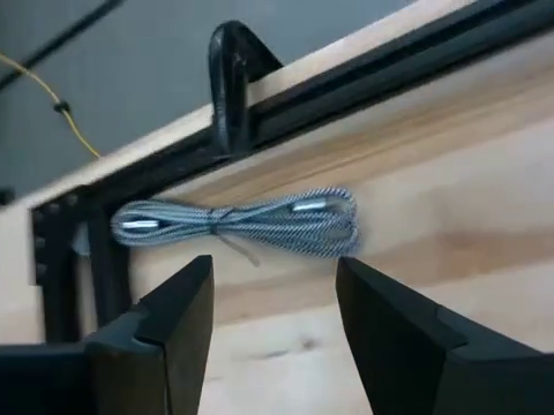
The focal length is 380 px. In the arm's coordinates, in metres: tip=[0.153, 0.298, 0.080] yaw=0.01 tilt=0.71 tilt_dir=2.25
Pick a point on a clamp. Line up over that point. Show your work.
Clamp: at (230, 75)
Where the gripper would land: (348, 277)
Error right in the image ≈ -0.042 m
Error up in the image ≈ 0.095 m
Image right, in the arm's axes = (cos(yaw), sin(yaw)) = (cos(0.01), sin(0.01)) = (1.000, 0.010)
Image up, in the arm's axes = (-sin(yaw), cos(yaw)) = (-0.010, 1.000)
Move = error right * image right + error up * image up = -0.042 * (1.000, 0.010) + 0.095 * (-0.010, 1.000) = (-0.043, 0.095) m
Target = tip + move = (0.153, 0.298) + (-0.043, 0.095) = (0.110, 0.393) m
Length of the move = sqrt((-0.043)^2 + 0.095^2) = 0.104 m
Lined up before moving (within 0.02 m)? 0.104 >= 0.02, so no
